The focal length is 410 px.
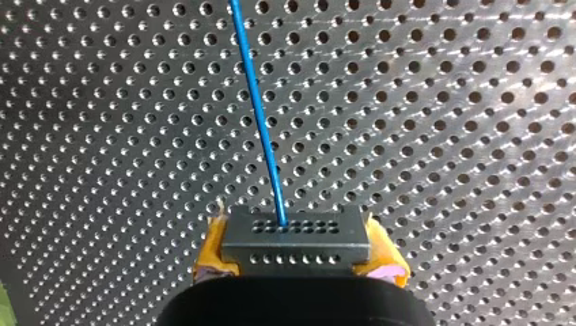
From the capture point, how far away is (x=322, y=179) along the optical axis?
0.321 metres

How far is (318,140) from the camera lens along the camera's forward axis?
308mm

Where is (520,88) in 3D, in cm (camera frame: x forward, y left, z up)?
(26.5, -14.9, 5.5)

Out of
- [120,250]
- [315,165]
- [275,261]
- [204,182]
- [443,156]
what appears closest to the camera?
[275,261]

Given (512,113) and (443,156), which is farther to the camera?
(443,156)

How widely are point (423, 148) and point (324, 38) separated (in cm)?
10.5

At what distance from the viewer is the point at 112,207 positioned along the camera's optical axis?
1.238 feet

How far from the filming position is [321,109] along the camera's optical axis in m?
0.297

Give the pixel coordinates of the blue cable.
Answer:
(260, 110)

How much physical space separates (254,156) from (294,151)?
3.3 centimetres

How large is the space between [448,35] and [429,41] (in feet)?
0.041

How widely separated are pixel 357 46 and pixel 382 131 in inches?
2.43

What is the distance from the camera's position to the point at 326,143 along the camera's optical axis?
308 millimetres

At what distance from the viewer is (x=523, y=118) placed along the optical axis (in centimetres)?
27.2

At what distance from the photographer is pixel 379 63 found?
10.97 inches

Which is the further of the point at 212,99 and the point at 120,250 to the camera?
the point at 120,250

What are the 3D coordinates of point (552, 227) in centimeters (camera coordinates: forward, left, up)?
(30.0, -19.2, -3.9)

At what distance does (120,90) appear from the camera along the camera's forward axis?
0.325 meters
